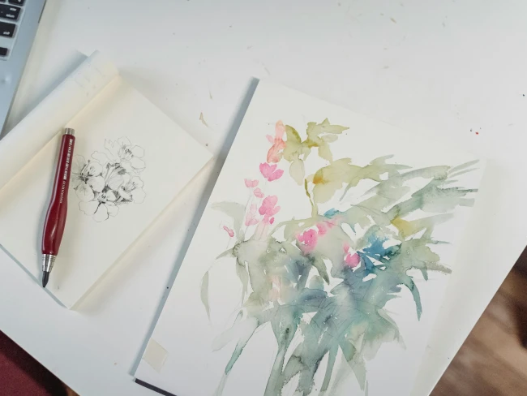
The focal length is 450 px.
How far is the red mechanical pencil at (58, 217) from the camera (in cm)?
46.9
